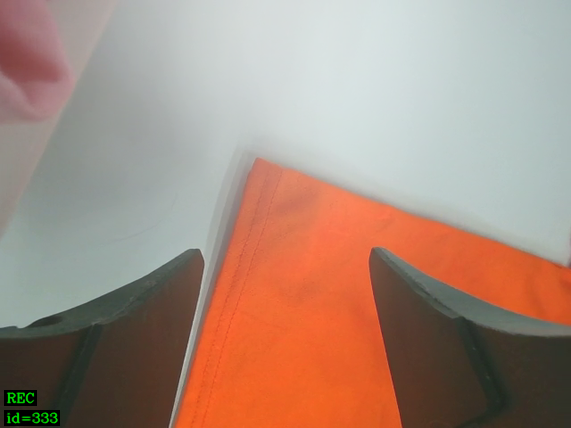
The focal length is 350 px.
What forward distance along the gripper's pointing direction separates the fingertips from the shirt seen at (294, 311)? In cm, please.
Roughly 0.9 cm.
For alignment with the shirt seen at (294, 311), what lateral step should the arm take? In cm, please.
0.6 cm right to line up with the shirt seen at (294, 311).
